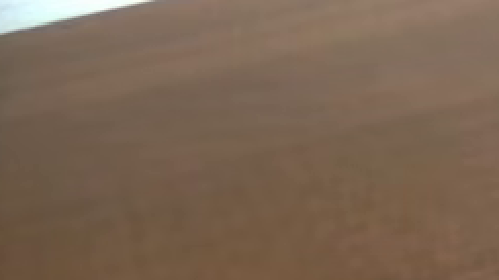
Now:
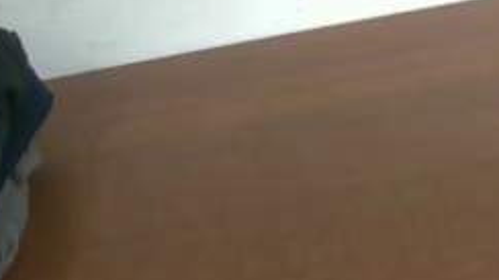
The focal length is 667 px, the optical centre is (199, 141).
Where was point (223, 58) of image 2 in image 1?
[128, 19]
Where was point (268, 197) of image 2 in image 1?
[173, 167]
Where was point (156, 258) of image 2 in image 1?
[56, 239]
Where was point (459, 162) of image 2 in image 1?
[363, 123]
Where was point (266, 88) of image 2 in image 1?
[172, 51]
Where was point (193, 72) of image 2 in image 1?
[96, 35]
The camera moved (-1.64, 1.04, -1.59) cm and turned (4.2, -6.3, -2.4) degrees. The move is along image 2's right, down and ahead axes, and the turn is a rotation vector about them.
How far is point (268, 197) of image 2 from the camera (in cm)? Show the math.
In image 1: (173, 167)
Lens distortion: small
Corrected for the turn = (173, 167) rotated by (-4.2, 6.3, 2.4) degrees = (244, 217)
Shift in x = 244 - 268 = -24 px
Pixels from centre = 244 - 199 = 45 px
Depth = (focal length * move right - pixels from centre * move ahead) / shift = (667 * (-1.64) - 45 * (-1.59)) / (-24) = (-1093.88 - (-71.55)) / (-24) = -1022.33 / (-24) = 42.6 cm
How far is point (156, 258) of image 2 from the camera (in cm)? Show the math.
In image 1: (56, 239)
Lens distortion: small
Corrected for the turn = (56, 239) rotated by (-4.2, 6.3, 2.4) degrees = (125, 283)
Shift in x = 125 - 156 = -31 px
Pixels from centre = 125 - 199 = -74 px
Depth = (focal length * move right - pixels from centre * move ahead) / shift = (667 * (-1.64) - (-74) * (-1.59)) / (-31) = (-1093.88 - 117.66) / (-31) = -1211.54 / (-31) = 39.1 cm
